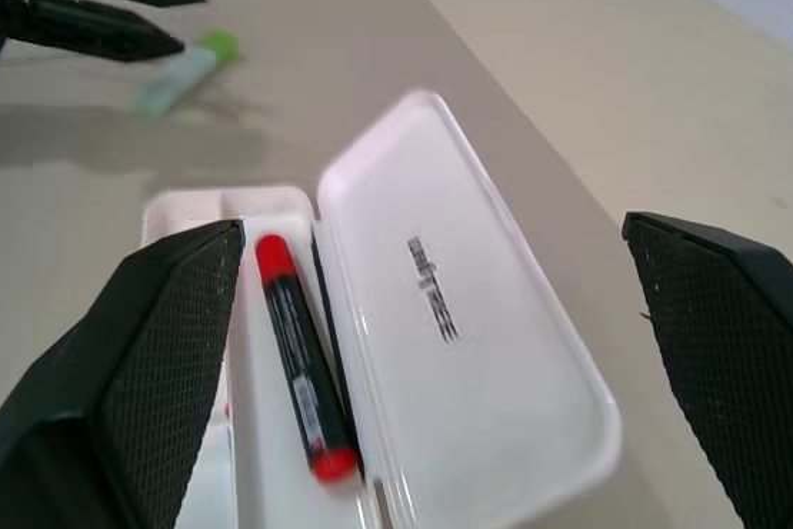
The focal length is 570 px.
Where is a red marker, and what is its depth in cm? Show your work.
Pixel: (320, 418)
Endpoints: (284, 363), (322, 352)
Span in the image = √((322 - 284)² + (363 - 352)²) = 40 px
True span ≈ 1.7 cm
Depth = focal length · true span / span in the image = 570 · 1.7 / 40 = 24.2 cm
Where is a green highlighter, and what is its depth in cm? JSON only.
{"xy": [203, 57], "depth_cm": 45.6}
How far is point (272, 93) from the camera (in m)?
0.431
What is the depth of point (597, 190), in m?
0.381
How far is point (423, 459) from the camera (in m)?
0.205
